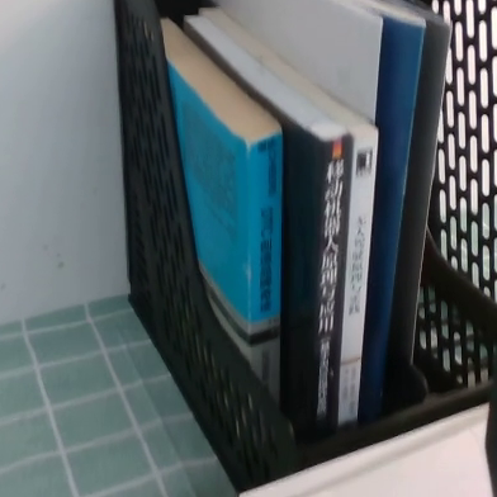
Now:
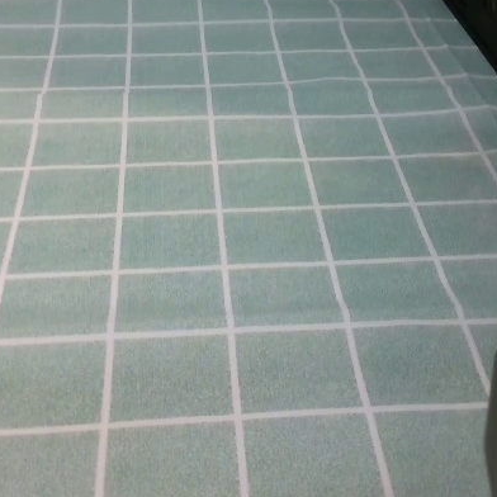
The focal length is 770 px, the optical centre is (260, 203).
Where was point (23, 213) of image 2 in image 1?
out of view
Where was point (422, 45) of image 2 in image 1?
[119, 383]
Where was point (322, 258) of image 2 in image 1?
out of view
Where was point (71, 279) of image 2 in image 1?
out of view
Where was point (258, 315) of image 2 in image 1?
out of view
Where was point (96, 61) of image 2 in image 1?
out of view
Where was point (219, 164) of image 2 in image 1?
out of view
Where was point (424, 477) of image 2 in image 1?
out of view
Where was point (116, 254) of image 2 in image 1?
out of view
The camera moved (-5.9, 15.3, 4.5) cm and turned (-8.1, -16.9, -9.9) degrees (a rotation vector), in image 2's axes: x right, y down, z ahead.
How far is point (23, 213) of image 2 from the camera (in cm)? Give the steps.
Same point in image 1: out of view, so can't triangulate
Estimated depth: about 38.0 cm
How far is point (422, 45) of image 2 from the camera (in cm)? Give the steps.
Same point in image 1: (119, 383)
Lens distortion: small
Corrected for the turn = (119, 383) rotated by (8.1, 16.9, 9.9) degrees = (329, 263)
Disparity in y = 263 - 45 = 218 px
Pixels from centre = 263 - 203 = 60 px
Depth = (focal length * move down - pixels from centre * move ahead) / disparity = (770 * 15.3 - 60 * 4.5) / 218 = (11781 - 270) / 218 = 11511 / 218 = 52.8 cm
